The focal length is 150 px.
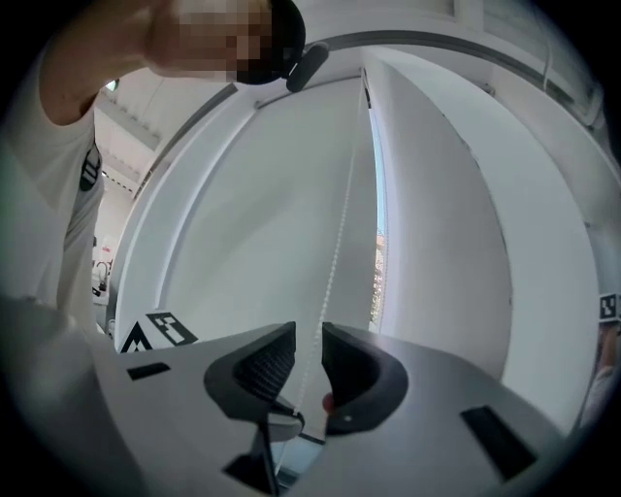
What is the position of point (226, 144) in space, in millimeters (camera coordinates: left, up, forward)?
(519, 652, 703)

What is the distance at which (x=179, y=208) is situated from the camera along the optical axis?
0.535 meters

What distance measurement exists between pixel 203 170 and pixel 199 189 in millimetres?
117

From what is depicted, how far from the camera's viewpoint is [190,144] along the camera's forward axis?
517 mm

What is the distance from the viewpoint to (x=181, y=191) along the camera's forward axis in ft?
1.756

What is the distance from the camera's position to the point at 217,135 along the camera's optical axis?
64.0cm

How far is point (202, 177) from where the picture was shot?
619 millimetres

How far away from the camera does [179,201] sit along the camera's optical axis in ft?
1.742

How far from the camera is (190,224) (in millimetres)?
511

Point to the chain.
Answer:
[339, 242]

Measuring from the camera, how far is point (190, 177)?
0.562 meters

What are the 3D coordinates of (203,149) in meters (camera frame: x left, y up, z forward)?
(0.580, 0.542, 0.587)
